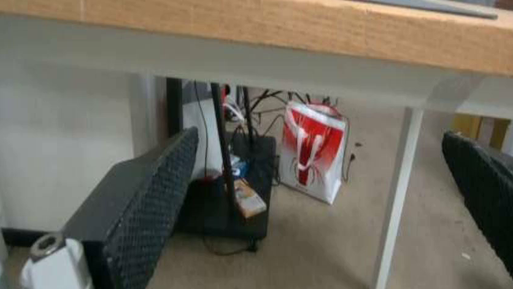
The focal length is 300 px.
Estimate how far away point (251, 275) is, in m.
1.050
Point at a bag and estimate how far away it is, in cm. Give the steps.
Pixel: (314, 131)
Opposite edges: (281, 149), (343, 156)
Span in pixels = √((343 - 281)² + (156 - 149)²) = 62 px
Physical span ≈ 30.2 cm
Distance from the camera = focal length × physical span / span in pixels = 300 × 30.2 / 62 = 146.1 cm
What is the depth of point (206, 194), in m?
1.244
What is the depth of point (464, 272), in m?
1.157
